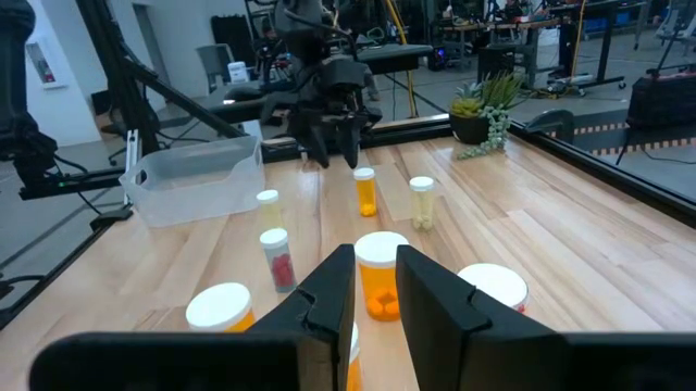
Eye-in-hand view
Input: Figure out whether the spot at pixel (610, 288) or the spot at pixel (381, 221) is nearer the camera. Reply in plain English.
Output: The spot at pixel (610, 288) is closer to the camera.
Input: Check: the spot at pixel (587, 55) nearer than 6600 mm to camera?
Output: Yes
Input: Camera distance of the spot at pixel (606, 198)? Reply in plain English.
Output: Depth: 453 mm.
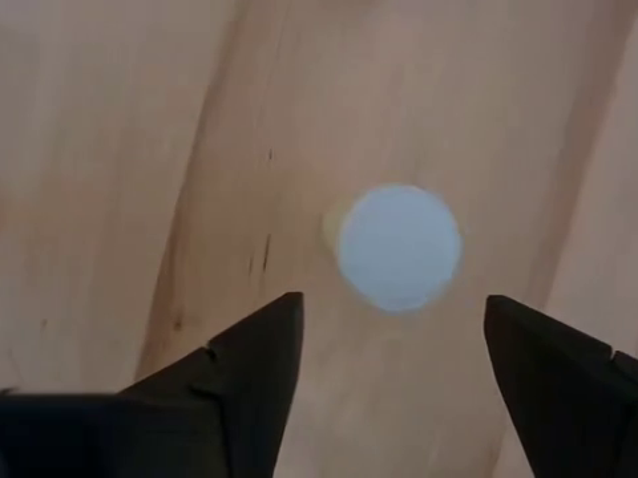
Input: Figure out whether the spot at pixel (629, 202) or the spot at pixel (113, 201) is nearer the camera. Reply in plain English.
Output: The spot at pixel (113, 201) is closer to the camera.
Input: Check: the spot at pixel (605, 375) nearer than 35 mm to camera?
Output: No
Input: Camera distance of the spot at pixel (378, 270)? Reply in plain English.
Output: Depth: 86 mm.
